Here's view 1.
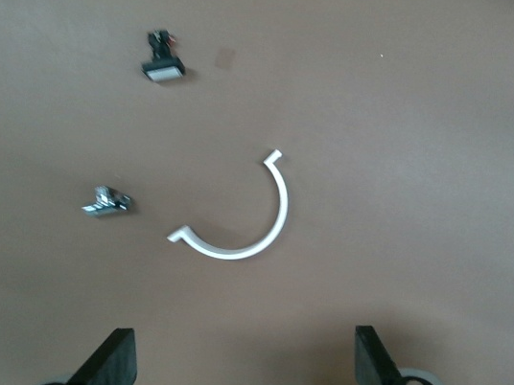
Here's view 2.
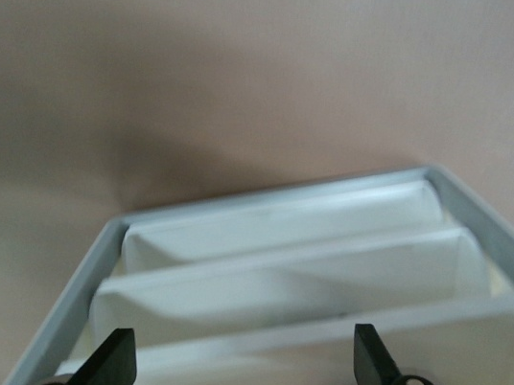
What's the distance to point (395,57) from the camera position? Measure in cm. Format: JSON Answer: {"estimate_cm": 26.7}
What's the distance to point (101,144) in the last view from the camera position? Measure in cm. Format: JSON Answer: {"estimate_cm": 30.4}
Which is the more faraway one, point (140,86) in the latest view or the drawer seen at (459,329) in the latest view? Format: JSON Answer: {"estimate": "point (140,86) in the latest view"}
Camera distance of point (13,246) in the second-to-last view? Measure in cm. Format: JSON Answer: {"estimate_cm": 55.1}
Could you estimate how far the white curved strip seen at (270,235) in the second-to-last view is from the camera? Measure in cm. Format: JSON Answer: {"estimate_cm": 51.8}
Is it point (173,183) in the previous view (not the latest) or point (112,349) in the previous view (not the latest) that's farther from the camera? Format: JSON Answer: {"estimate": "point (173,183) in the previous view (not the latest)"}
